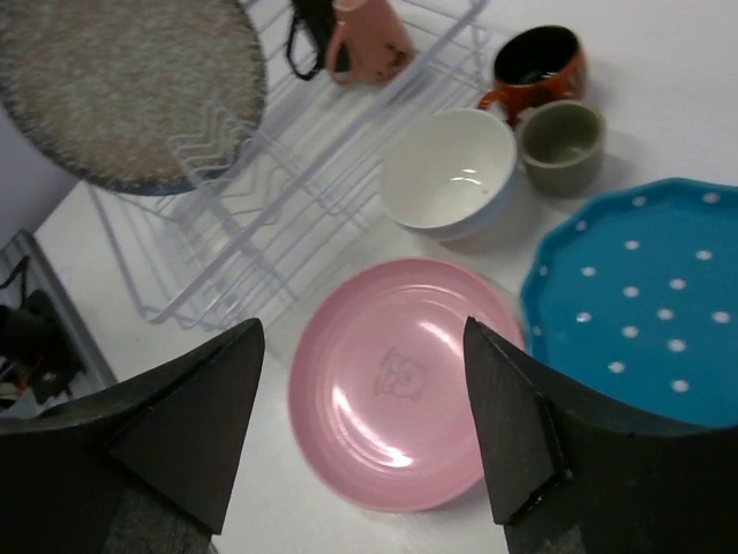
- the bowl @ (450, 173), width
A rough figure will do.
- 12 cm
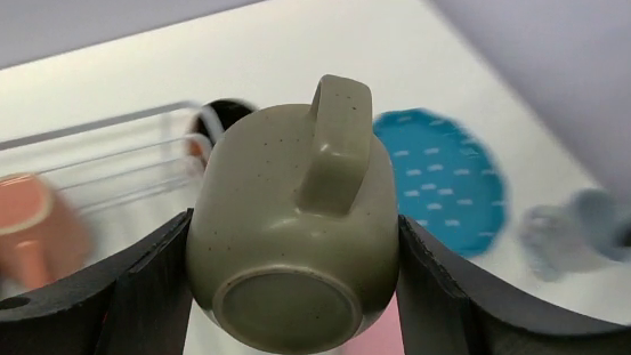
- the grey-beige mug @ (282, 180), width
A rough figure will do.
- 5 cm
